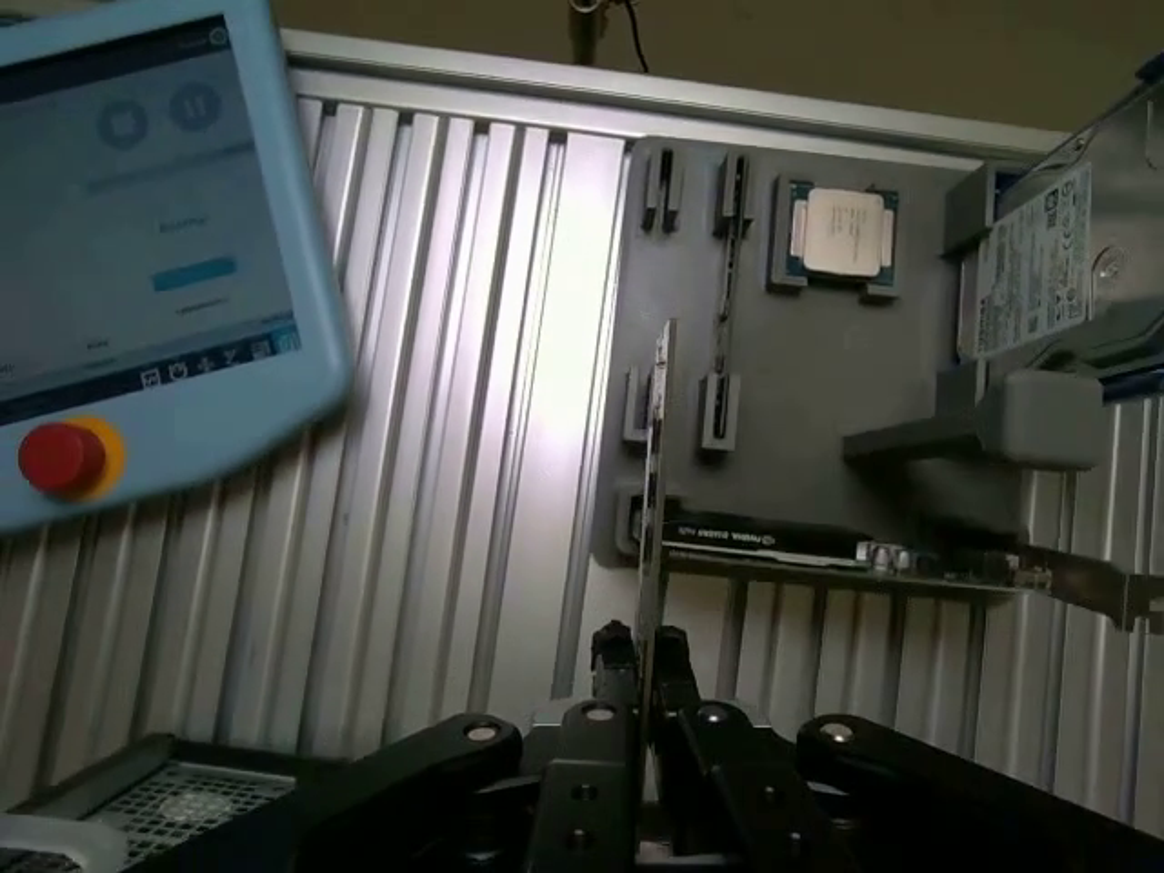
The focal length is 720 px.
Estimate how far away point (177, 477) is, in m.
0.316
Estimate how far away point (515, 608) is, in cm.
34.7
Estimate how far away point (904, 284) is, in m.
0.353
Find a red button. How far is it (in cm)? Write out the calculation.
Position in the image: (62, 455)
Endpoints: (61, 424), (61, 495)
Apparent span = 495 - 424 = 71 px
True span ~ 3.0 cm
Depth = focal length * true span / apparent span = 720 * 3.0 / 71 = 30.4 cm
